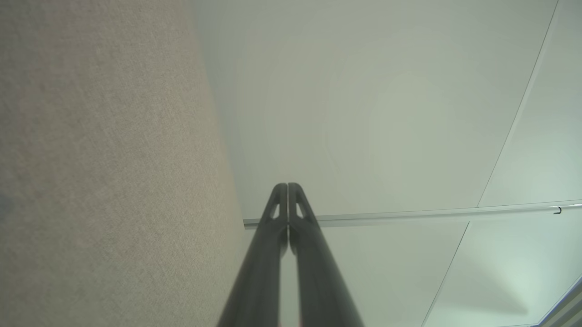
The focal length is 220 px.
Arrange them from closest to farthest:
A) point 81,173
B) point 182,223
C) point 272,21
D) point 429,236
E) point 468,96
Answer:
point 81,173 < point 182,223 < point 272,21 < point 468,96 < point 429,236

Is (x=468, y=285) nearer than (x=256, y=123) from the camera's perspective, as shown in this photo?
No

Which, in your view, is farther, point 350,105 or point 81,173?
point 350,105

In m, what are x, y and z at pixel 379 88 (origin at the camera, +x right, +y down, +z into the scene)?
(0.268, -0.255, 0.661)

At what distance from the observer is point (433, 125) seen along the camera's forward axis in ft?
2.34

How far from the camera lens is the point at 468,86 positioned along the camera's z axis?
0.65m

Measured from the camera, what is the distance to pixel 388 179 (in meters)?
0.83

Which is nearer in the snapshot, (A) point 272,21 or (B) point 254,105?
(A) point 272,21

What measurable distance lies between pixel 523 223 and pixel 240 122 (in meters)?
1.15

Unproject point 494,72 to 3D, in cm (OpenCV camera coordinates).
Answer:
(59.4, -29.7, 62.0)

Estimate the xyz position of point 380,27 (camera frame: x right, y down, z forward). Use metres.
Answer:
(0.240, -0.391, 0.578)

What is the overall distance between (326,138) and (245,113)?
27.5 centimetres

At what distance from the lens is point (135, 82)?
184 mm

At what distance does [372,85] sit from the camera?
25.82 inches

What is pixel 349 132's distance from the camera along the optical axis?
735 mm

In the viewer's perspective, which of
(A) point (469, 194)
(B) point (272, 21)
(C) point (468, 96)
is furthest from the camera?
(A) point (469, 194)

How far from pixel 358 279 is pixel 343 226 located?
1.236 feet

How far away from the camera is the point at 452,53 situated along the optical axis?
1.968 feet

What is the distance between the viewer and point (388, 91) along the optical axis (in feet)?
2.18

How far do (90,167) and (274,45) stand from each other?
1.930 feet

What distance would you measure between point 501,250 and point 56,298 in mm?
1332

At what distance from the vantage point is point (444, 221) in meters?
0.92

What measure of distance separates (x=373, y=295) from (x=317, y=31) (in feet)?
4.10
